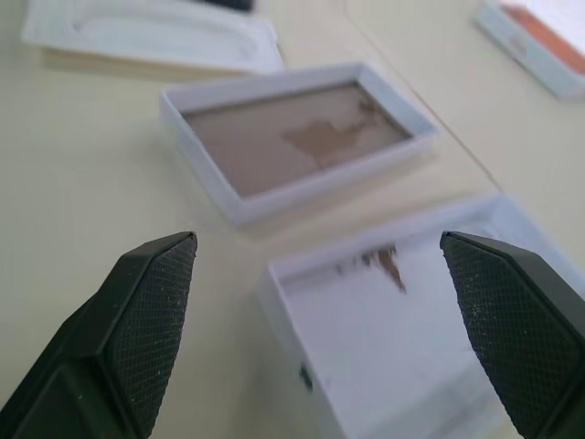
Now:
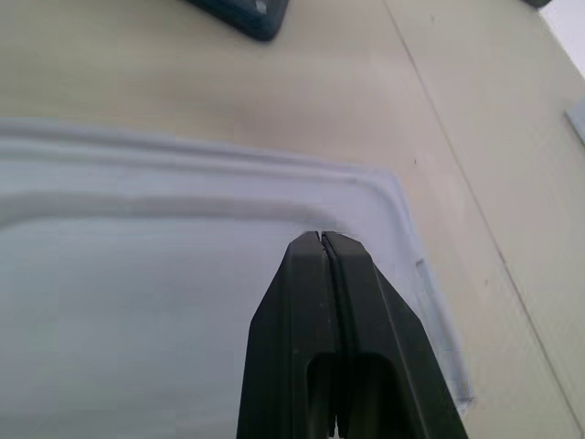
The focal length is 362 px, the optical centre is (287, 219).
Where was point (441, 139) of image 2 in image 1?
[368, 52]
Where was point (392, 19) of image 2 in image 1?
out of view
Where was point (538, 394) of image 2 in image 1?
[457, 169]
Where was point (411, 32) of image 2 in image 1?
out of view
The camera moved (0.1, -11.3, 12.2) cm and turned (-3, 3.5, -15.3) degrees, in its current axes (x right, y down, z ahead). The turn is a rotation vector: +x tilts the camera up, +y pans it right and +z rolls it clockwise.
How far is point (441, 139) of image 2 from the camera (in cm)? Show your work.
Same point in image 1: (368, 52)
Lens distortion: small
Corrected for the turn = (368, 52) rotated by (3, -3.5, 15.3) degrees = (391, 56)
Disparity in y = 56 − 139 = -83 px
Pixels from centre = 56 − 219 = -163 px
Depth = (focal length × move down − pixels from centre × move ahead) / disparity = (362 × (-11.3) − (-163) × 12.2) / (-83) = (-4090.6 − (-1988.6)) / (-83) = -2102 / (-83) = 25.3 cm
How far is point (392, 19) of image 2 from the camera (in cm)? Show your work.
Same point in image 1: out of view, so can't triangulate
Depth by eye ≈ 29.6 cm
